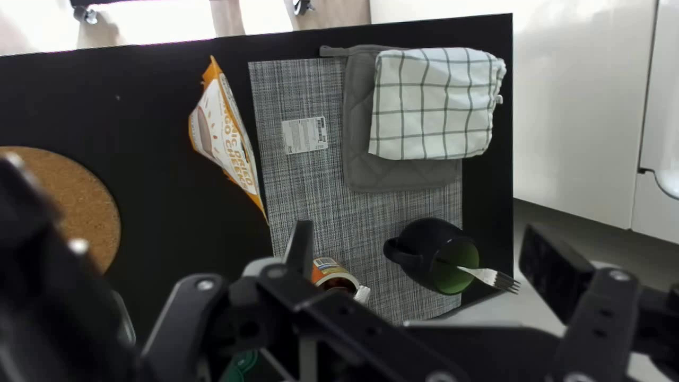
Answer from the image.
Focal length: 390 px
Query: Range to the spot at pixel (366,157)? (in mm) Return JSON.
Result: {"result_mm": 560}
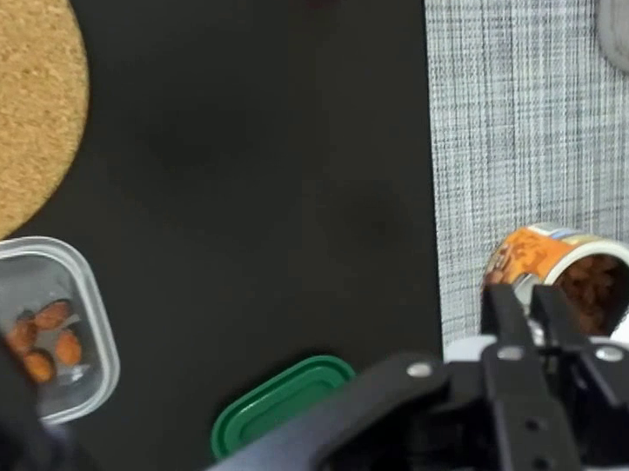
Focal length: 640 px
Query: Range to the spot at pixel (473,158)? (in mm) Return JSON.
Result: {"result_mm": 379}
